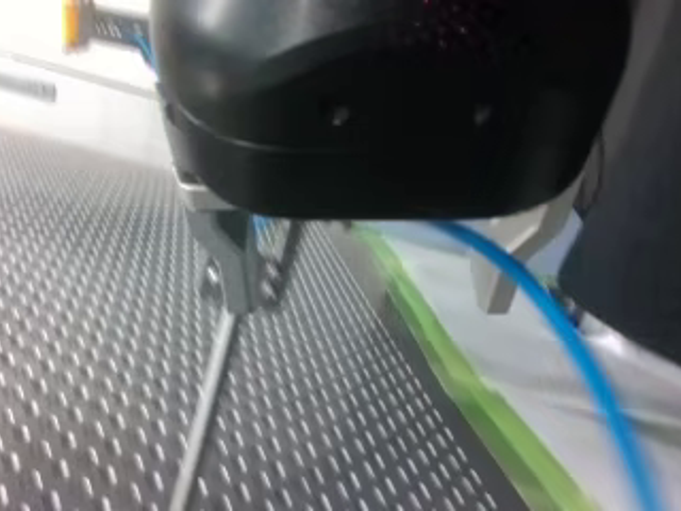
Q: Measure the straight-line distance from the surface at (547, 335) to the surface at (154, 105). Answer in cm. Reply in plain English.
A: My estimate is 88.5 cm.
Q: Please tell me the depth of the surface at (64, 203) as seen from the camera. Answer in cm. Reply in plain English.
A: About 59.7 cm.
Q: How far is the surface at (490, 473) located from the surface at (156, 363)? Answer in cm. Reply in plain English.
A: It's about 20.8 cm.
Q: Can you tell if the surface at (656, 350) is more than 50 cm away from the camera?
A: Yes
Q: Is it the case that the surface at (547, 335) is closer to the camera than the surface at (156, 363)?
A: No
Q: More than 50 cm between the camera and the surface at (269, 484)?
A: No
